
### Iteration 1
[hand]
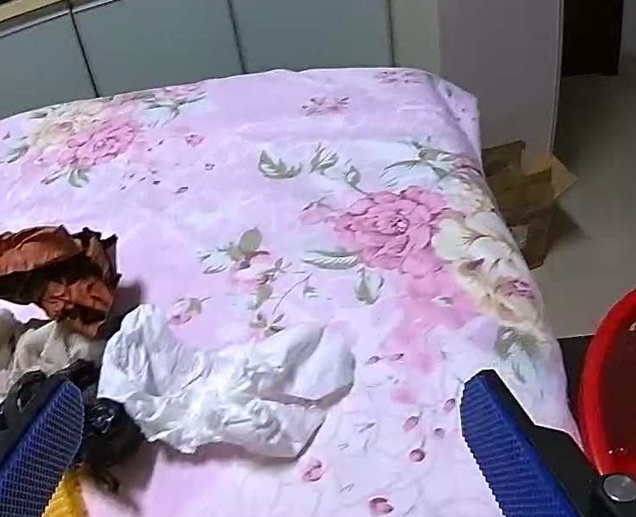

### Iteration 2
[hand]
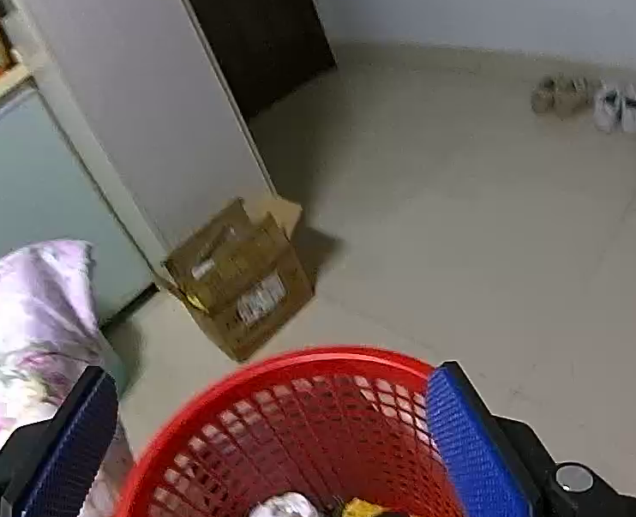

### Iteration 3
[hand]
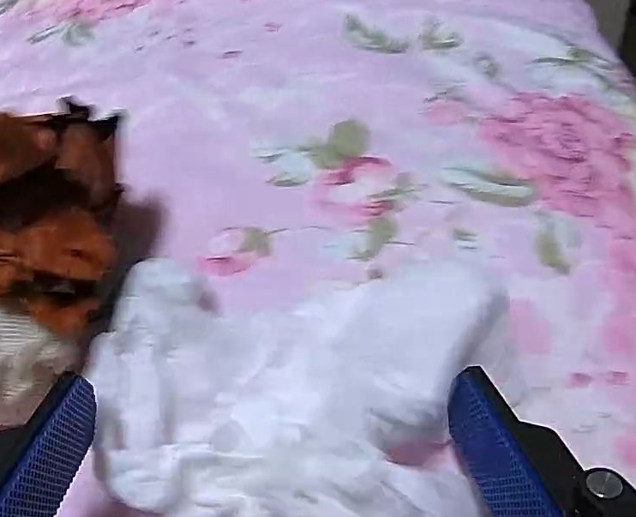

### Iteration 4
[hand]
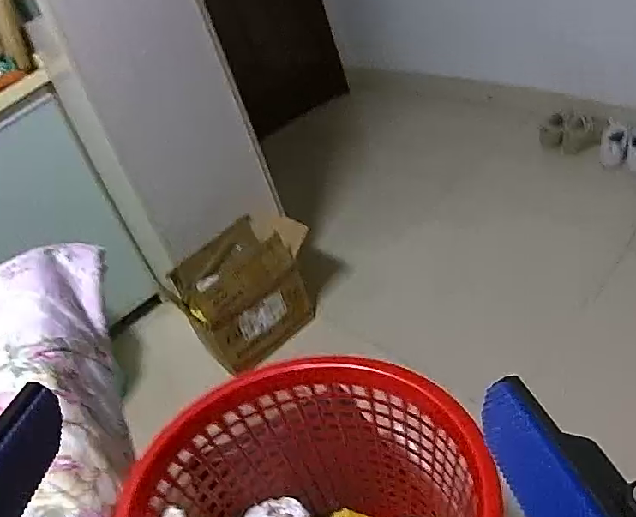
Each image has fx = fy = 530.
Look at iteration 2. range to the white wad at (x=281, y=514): 31.3 centimeters.
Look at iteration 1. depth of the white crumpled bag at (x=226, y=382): 21.3 centimeters.
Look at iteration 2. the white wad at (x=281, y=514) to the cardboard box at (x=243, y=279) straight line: 85.2 centimeters.
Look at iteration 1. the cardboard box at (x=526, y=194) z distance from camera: 109.0 centimeters.
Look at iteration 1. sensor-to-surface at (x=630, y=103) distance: 184.1 centimeters.
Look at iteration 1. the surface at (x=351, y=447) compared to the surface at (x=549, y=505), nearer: The surface at (x=549, y=505).
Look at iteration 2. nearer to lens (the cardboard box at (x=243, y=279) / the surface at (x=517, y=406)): The surface at (x=517, y=406).
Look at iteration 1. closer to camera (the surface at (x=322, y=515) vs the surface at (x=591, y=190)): The surface at (x=322, y=515).
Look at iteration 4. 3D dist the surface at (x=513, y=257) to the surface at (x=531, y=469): 129.4 centimeters.
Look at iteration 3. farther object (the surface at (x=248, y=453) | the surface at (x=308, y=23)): The surface at (x=308, y=23).
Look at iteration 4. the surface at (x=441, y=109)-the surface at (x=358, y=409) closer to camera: The surface at (x=358, y=409).
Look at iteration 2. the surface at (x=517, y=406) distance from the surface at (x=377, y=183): 85.2 centimeters.
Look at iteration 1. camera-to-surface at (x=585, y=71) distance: 209.7 centimeters.
